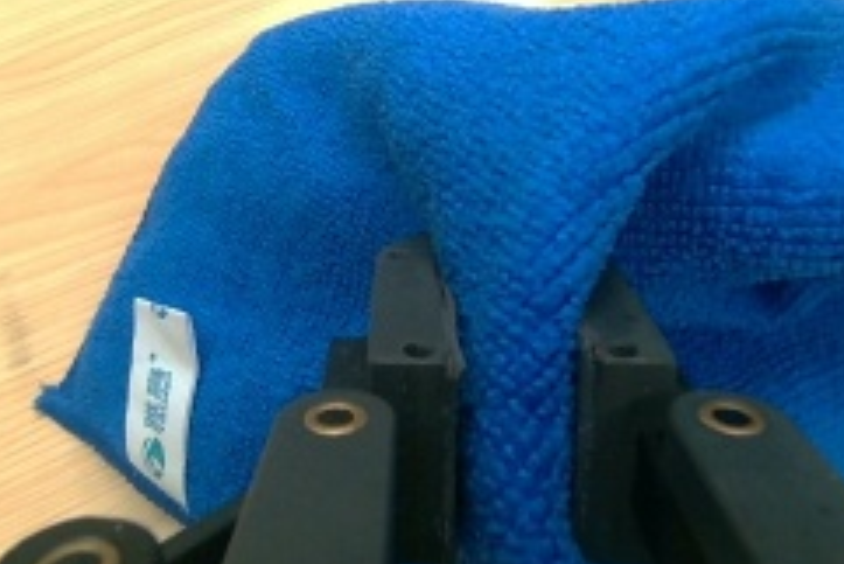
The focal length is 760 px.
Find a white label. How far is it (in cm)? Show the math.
Location: (166, 366)
Edges: (155, 486), (168, 308)
Size in the image = sqrt((168 - 155)^2 + (486 - 308)^2) = 178 px
Physical size: about 3.3 cm
Depth = focal length * physical size / size in the image = 760 * 3.3 / 178 = 14.1 cm
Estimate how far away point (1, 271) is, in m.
0.193
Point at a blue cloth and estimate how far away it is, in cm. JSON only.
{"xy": [733, 141], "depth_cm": 9.8}
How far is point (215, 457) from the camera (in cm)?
12.3
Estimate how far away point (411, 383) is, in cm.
7.5
